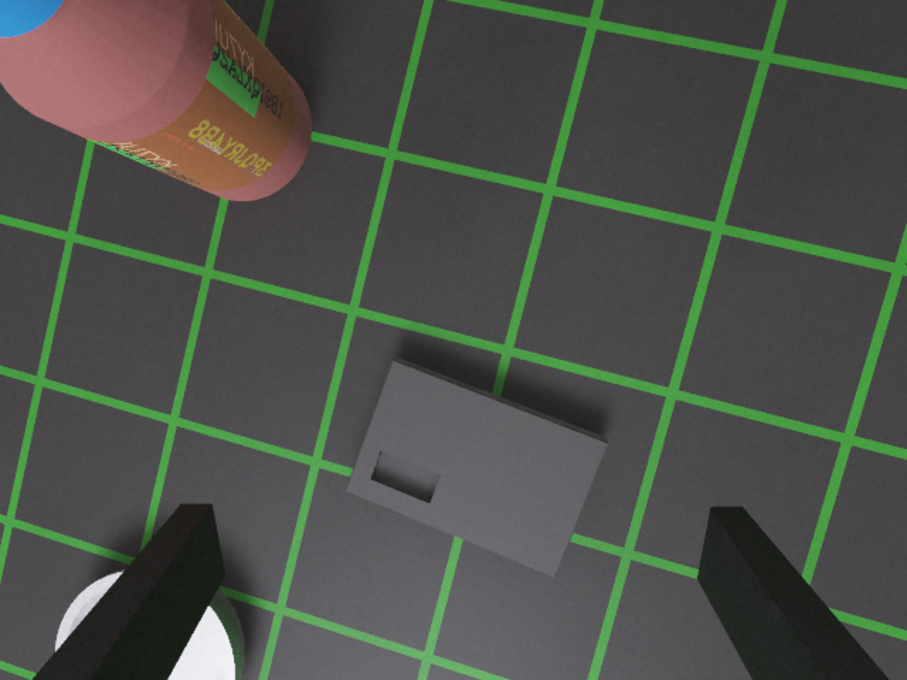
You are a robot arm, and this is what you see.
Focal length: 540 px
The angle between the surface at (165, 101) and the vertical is 0 degrees.
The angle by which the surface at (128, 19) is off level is 60 degrees.
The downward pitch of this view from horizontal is 83 degrees.
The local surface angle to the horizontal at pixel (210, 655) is 0 degrees.
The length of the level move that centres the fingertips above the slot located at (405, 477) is 3 centimeters.
